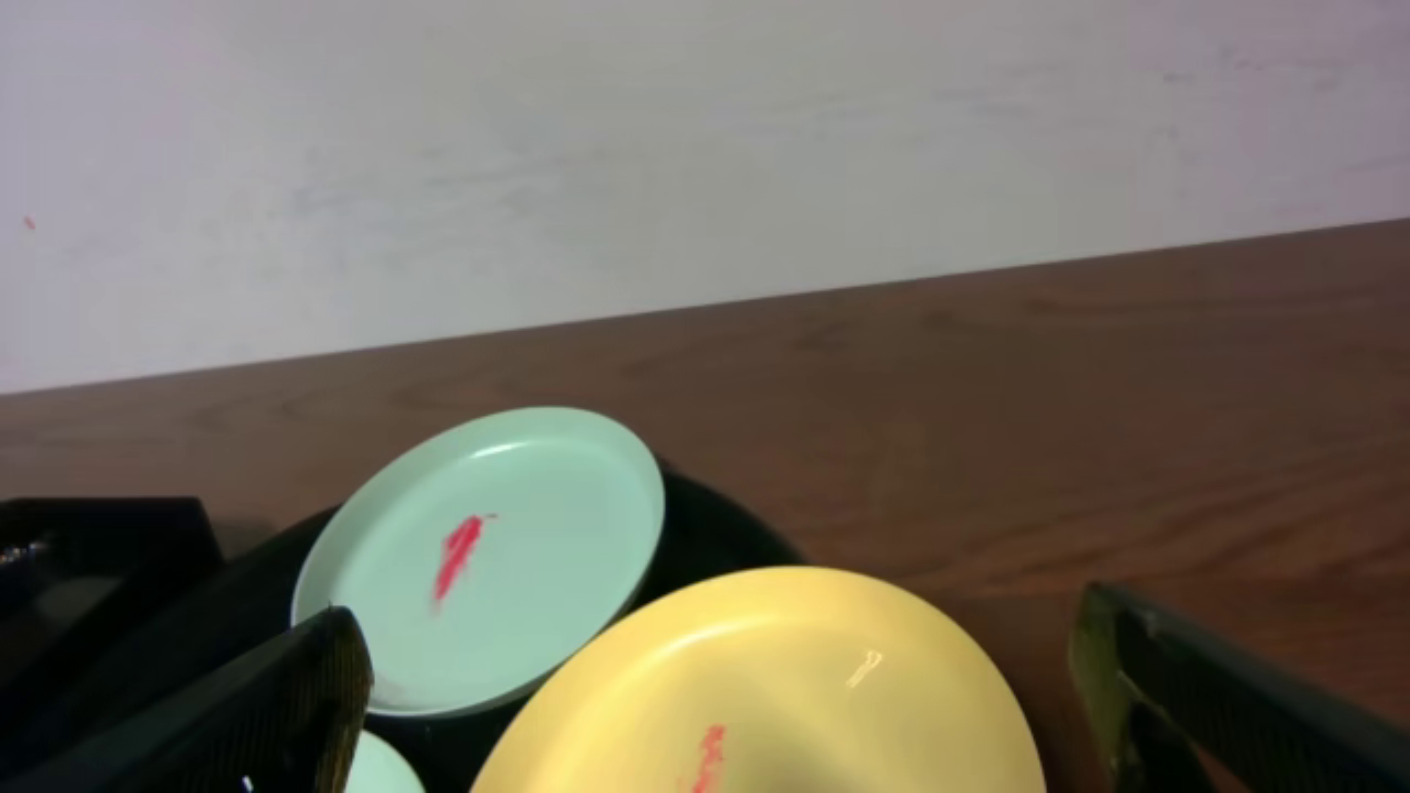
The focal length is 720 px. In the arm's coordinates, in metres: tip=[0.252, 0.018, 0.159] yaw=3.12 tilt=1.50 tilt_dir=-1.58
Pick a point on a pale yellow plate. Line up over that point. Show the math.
Pale yellow plate: at (789, 679)
Going straight down, the gripper lands: below the picture
Offset right in the picture ≈ 0.007 m
Offset up in the picture ≈ 0.114 m
Picture right, in the arm's axes = (cos(yaw), sin(yaw)) = (cos(3.12), sin(3.12)) = (-1.000, 0.022)
Picture up, in the arm's axes = (-sin(yaw), cos(yaw)) = (-0.022, -1.000)
Move = offset right × picture right + offset up × picture up = 0.007 × (-1.000, 0.022) + 0.114 × (-0.022, -1.000) = (-0.010, -0.114) m
Goal = tip + move = (0.252, 0.018) + (-0.010, -0.114) = (0.242, -0.096) m
Distance to move = √((-0.010)² + (-0.114)²) = 0.114 m
Lined up before moving (within 0.02 m)? 0.114 ≥ 0.02, so no
